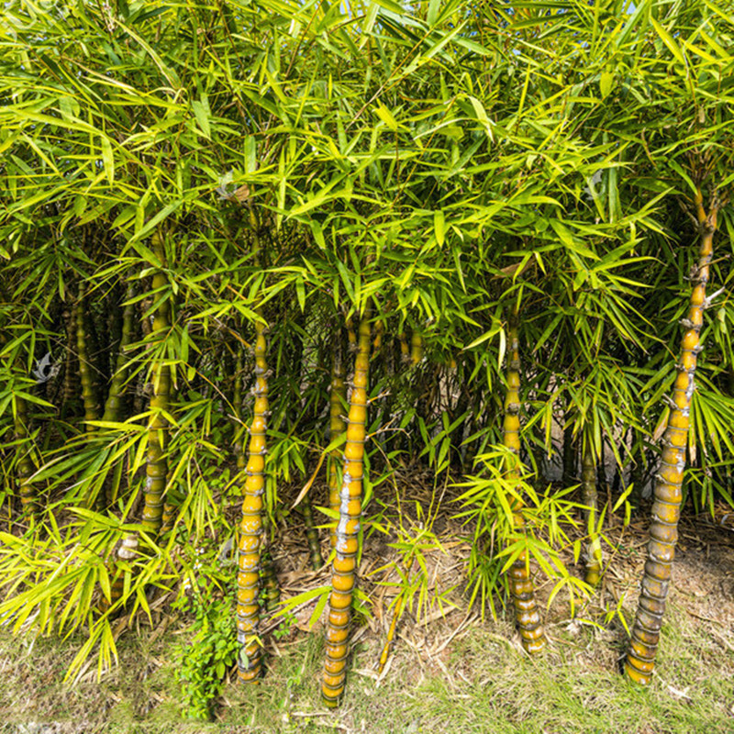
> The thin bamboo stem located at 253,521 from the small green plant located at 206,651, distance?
The actual distance between the thin bamboo stem located at 253,521 and the small green plant located at 206,651 is close to 48cm.
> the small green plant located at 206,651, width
Measured across, the small green plant located at 206,651 comes to 18cm.
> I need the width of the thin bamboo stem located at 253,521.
The thin bamboo stem located at 253,521 has a width of 6cm.
